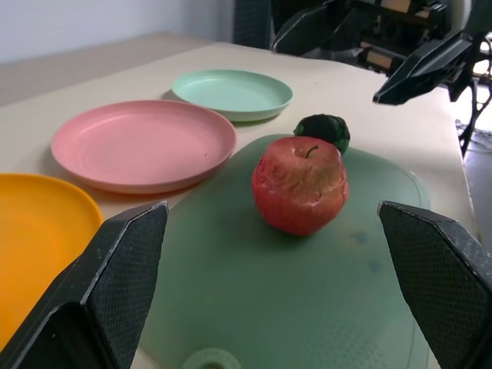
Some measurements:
1. Please check if the apple seen at column 300, row 176's width goes beyond 0.14 m. Write 1 for yes and 0 for no.
0
2. If I drew a straight line from the apple seen at column 300, row 176 to the dark green ball seen at column 330, row 128, how long would it be (m)? Answer in a sentence.
I'd say 0.118 m.
3. What's the distance from my viewpoint to the dark green ball seen at column 330, row 128 (m)? Answer in a sentence.
Its depth is about 0.308 m.
4. What is the distance between the camera and the apple seen at column 300, row 176 (m)? Answer in a sentence.
Its depth is about 0.213 m.
